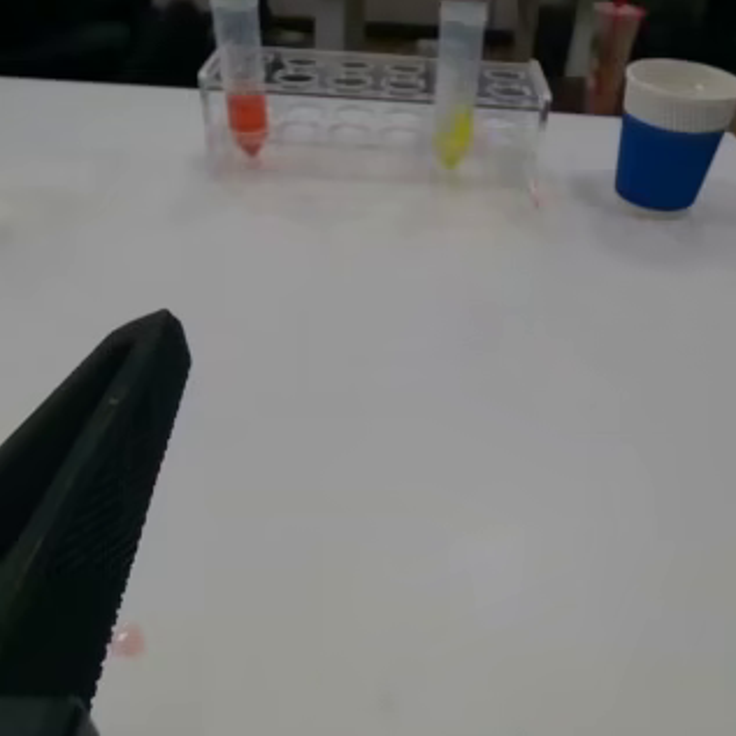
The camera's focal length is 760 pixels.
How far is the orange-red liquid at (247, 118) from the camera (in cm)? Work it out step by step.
Physical span ≈ 4.0 cm
Opposite edges: (247, 94), (247, 152)
Span in the image = 152 - 94 = 58 px
Distance from the camera = focal length × physical span / span in the image = 760 × 4.0 / 58 = 52.4 cm
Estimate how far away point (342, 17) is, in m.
1.704
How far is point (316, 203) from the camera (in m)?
0.524
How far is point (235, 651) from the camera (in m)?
0.265
